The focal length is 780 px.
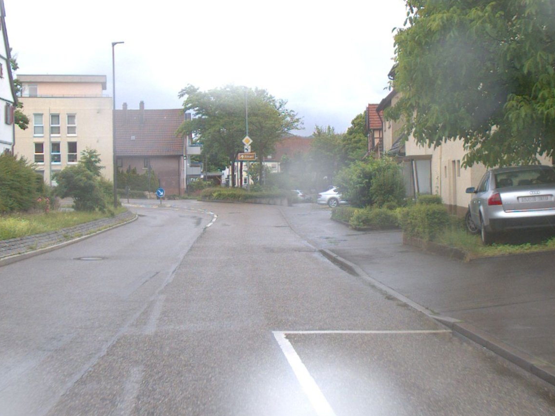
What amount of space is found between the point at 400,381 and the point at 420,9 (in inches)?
561

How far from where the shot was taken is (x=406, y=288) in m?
11.9

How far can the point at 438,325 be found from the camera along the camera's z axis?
896cm

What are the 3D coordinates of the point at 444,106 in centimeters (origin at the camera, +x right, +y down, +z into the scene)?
(374, -216, 1742)

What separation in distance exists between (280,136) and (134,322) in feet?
181

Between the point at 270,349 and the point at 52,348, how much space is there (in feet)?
6.91

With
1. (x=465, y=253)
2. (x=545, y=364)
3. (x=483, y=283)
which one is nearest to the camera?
(x=545, y=364)

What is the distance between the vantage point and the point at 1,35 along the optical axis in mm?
43504

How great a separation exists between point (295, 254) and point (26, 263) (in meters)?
6.02

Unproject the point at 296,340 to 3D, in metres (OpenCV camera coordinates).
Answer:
(0.19, 1.29, 8.04)

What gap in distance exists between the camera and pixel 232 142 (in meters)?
67.8

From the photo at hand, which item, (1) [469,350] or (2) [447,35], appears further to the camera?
(2) [447,35]

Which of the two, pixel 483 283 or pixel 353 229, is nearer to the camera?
pixel 483 283

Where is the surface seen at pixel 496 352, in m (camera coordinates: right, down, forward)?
(2.05, 1.30, 7.41)

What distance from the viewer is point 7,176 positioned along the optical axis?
3200cm

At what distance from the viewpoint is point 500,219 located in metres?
14.4

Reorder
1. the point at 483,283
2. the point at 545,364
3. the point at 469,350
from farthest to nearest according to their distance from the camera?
the point at 483,283 > the point at 469,350 > the point at 545,364

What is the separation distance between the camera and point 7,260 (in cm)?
1517

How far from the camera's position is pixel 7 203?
32.2 metres

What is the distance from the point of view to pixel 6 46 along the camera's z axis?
4478cm

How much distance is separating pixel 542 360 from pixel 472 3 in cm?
1233

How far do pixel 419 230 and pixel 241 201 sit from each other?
139ft

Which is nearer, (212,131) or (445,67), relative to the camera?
(445,67)
